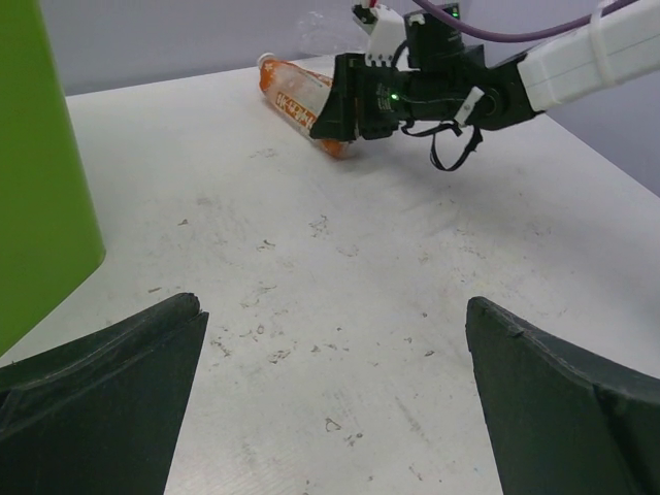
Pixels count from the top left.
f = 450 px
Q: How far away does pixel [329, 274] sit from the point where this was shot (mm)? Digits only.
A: 483
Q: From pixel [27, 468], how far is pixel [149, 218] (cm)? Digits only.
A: 46.0
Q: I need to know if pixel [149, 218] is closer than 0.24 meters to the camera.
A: No.
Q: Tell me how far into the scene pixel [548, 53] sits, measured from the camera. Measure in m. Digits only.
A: 0.382
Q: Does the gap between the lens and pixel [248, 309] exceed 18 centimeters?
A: Yes.
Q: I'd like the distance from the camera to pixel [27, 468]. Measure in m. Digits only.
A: 0.071
